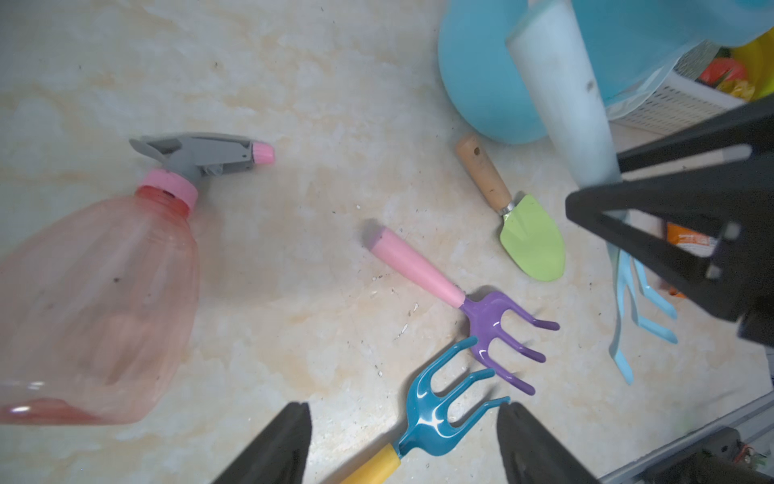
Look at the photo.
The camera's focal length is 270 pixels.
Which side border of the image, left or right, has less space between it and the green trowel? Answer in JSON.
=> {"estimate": "right"}
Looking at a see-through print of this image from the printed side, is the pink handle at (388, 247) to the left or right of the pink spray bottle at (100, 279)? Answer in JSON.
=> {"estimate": "right"}
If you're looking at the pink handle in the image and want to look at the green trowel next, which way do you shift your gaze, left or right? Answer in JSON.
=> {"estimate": "right"}
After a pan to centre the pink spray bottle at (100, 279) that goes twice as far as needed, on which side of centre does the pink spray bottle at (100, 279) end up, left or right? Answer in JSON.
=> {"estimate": "right"}
